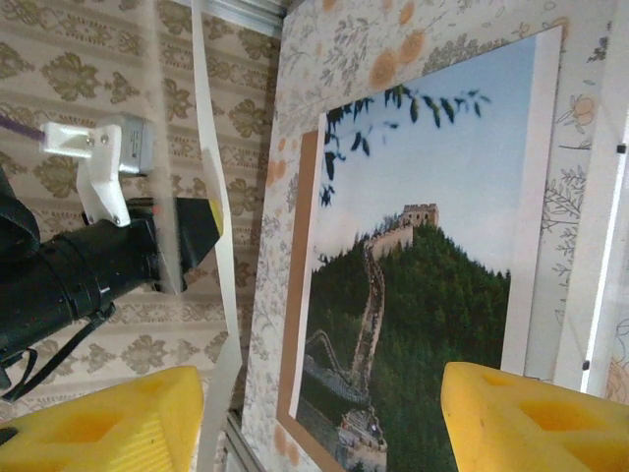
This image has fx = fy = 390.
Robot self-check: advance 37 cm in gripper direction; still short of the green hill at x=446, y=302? No.
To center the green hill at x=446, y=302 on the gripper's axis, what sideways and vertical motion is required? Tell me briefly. Move the gripper 10.4 cm right and 10.6 cm down.
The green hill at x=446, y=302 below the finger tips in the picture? No.
